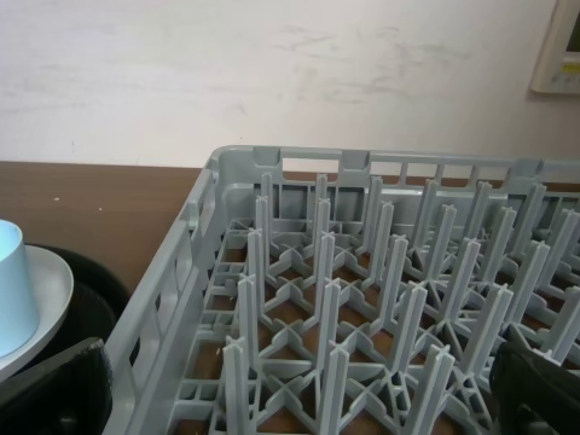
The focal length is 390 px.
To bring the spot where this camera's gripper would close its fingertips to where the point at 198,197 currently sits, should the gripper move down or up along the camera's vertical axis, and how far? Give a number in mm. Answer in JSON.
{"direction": "up", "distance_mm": 51}

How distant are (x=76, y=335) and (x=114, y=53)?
1.333ft

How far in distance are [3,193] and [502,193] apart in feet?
2.084

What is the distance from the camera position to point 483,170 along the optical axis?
42.1 centimetres

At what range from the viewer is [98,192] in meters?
0.547

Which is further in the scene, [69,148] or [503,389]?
[69,148]

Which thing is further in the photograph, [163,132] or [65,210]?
[163,132]

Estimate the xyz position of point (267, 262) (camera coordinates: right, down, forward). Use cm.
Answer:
(-2.1, 4.4, 37.9)

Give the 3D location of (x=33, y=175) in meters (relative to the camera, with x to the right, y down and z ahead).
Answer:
(-0.387, -0.063, 0.591)

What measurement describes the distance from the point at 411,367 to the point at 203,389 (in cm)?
14.6

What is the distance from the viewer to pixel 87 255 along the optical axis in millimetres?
419

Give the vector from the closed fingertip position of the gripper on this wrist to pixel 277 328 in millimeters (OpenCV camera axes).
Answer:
(-11, 53, 215)

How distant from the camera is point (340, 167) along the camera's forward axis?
0.433 metres

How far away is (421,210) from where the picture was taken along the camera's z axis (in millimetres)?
413

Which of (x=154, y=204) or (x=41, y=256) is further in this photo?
(x=154, y=204)

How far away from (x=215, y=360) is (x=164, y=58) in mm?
437

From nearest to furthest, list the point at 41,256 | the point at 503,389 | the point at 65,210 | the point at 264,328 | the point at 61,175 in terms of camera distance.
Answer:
the point at 503,389 < the point at 264,328 < the point at 41,256 < the point at 65,210 < the point at 61,175

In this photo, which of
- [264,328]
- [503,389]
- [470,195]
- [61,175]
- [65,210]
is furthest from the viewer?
[61,175]

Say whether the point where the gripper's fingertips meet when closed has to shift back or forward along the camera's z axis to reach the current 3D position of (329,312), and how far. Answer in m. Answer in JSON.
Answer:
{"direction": "forward", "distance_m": 0.170}

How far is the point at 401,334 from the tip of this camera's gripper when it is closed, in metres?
0.192

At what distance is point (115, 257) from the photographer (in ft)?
1.372

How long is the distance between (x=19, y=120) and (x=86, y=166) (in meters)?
0.115

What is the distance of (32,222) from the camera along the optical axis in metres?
0.475

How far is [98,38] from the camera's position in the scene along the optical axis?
0.540m

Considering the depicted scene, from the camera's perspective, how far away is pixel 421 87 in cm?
57.1

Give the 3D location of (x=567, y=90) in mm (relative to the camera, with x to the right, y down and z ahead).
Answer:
(408, -188, 566)
